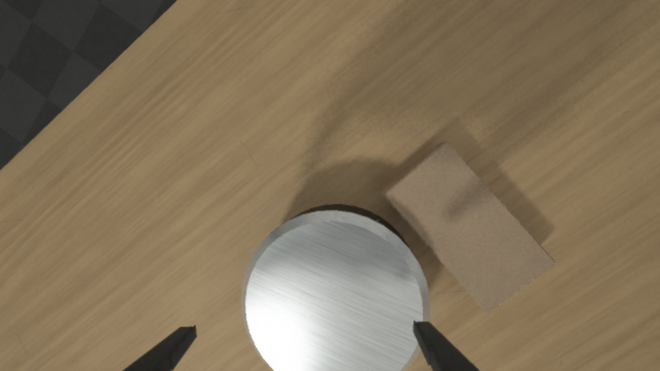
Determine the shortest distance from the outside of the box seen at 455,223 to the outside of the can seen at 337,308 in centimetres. 0.6
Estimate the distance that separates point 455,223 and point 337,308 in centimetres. 6.6
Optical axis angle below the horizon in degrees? 83
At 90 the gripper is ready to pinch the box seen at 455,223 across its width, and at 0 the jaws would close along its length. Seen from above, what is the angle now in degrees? 50
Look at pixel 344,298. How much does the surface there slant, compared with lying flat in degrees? 0
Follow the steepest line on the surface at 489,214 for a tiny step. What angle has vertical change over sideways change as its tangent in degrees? 0
